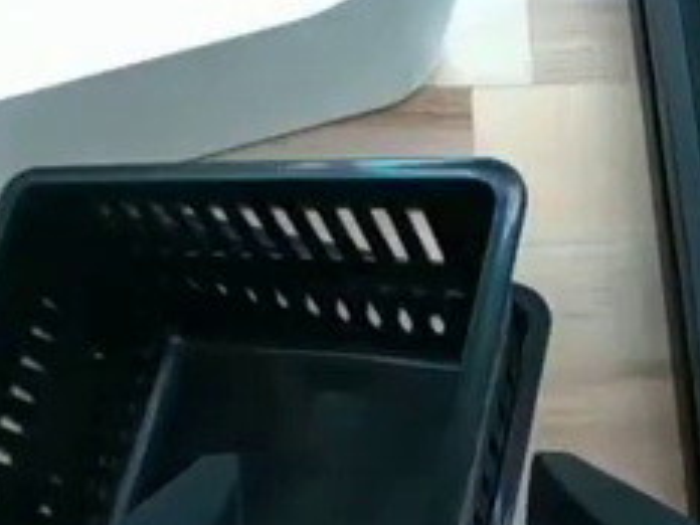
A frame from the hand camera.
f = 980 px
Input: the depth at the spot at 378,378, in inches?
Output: around 9.4 in
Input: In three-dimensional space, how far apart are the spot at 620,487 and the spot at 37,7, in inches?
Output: around 10.3 in
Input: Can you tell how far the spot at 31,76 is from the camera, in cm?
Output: around 22.4 cm
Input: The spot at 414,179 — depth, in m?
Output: around 0.180 m
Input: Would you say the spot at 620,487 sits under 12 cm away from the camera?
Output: yep
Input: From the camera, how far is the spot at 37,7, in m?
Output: around 0.304 m
